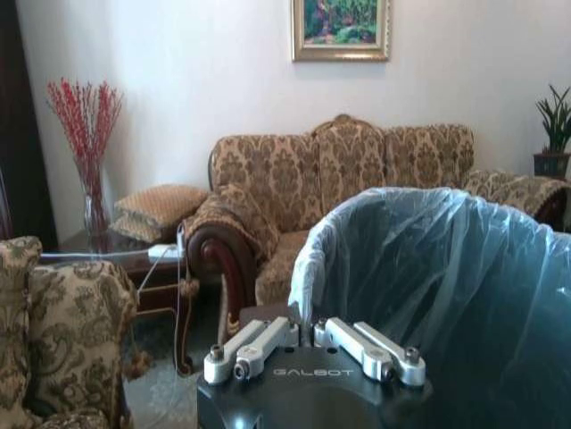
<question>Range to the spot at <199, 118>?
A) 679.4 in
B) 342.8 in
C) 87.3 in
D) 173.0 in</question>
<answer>C</answer>
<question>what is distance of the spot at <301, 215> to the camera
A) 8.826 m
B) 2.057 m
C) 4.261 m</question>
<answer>B</answer>
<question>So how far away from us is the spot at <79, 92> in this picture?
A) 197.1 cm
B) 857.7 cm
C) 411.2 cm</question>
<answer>A</answer>
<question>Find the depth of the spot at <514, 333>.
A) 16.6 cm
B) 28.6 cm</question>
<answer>B</answer>
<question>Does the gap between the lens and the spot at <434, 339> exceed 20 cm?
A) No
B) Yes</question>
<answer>B</answer>
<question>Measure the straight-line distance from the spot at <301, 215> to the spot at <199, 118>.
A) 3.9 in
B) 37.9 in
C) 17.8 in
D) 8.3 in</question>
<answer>B</answer>
